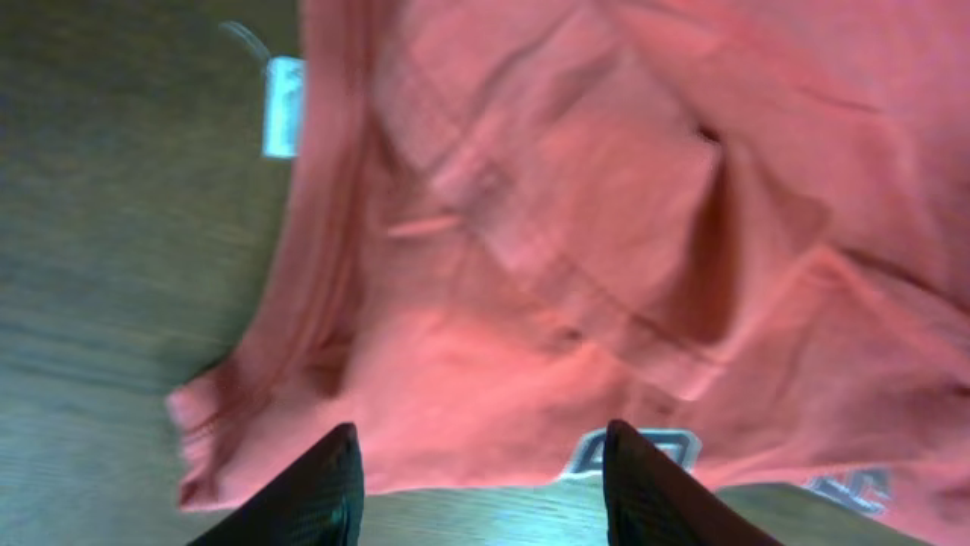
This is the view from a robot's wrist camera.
Q1. What three-part shift, in the hand's frame, reaches the red cloth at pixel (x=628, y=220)? Reply in plain English.
A1. Move 58 mm to the right, 4 mm up and 119 mm forward.

